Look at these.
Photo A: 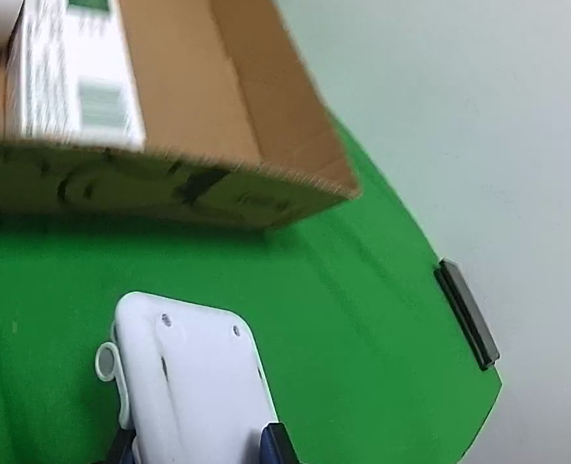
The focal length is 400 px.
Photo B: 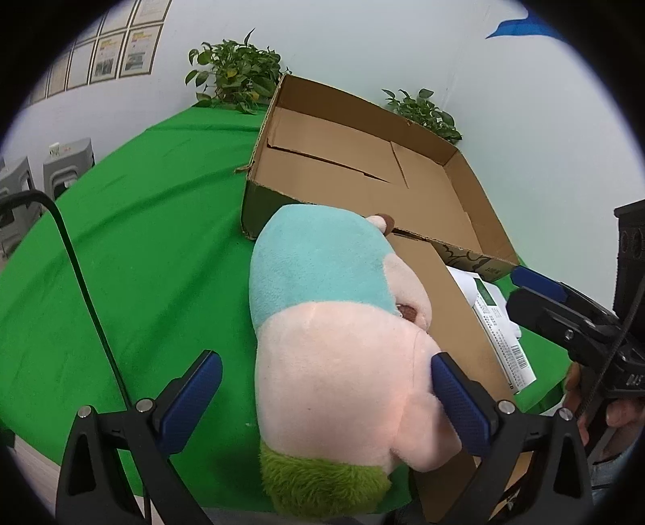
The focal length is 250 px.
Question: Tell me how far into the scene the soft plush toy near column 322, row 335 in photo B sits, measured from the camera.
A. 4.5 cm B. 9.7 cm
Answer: B. 9.7 cm

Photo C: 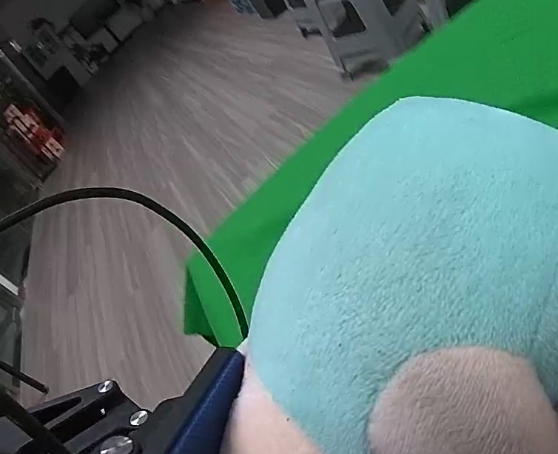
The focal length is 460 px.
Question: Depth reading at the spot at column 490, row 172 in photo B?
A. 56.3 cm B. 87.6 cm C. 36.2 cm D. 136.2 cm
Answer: B. 87.6 cm

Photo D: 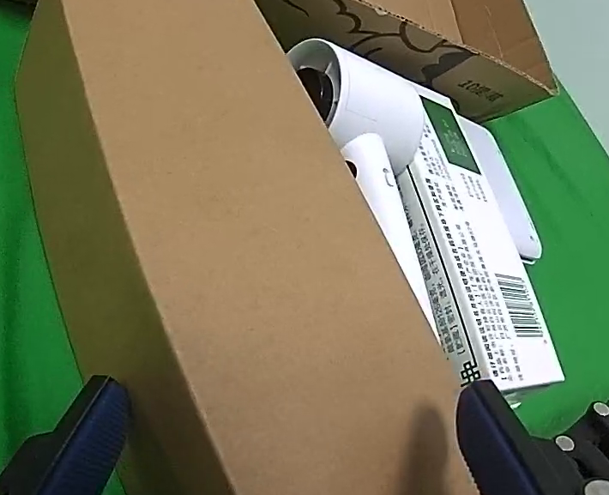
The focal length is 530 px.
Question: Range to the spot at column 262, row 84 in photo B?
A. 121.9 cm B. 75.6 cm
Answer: B. 75.6 cm

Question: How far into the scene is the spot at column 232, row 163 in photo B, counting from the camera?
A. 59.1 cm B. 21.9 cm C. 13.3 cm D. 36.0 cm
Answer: D. 36.0 cm

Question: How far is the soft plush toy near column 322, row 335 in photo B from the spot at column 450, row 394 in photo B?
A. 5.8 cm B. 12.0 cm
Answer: A. 5.8 cm

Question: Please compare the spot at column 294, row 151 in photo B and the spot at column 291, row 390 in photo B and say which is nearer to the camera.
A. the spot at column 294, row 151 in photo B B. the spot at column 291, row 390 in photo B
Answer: B. the spot at column 291, row 390 in photo B

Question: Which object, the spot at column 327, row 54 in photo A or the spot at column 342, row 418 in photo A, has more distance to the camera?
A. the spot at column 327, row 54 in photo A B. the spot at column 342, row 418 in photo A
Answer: A. the spot at column 327, row 54 in photo A

